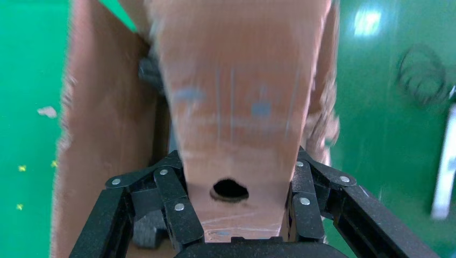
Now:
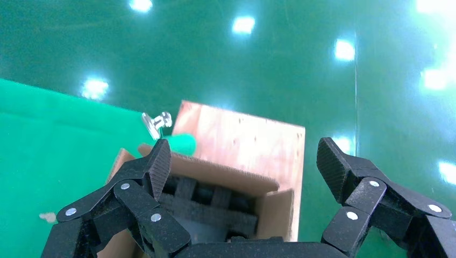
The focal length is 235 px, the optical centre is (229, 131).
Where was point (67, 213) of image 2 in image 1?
on the gripper
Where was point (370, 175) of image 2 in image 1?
on the gripper
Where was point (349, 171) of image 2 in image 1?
on the gripper
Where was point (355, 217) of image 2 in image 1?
on the gripper
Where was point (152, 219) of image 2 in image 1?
on the gripper
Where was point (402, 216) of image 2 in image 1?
on the gripper
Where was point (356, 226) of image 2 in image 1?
on the gripper
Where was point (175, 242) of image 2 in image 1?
on the gripper
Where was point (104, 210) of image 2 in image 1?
on the gripper
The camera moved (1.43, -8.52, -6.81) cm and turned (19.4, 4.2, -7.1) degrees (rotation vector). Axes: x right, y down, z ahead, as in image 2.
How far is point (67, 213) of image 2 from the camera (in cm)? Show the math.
In image 1: it moves with the camera, so can't triangulate
Depth by eye ≈ 8.7 cm
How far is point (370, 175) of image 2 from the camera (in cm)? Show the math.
In image 1: it moves with the camera, so can't triangulate
Depth by eye ≈ 10.8 cm
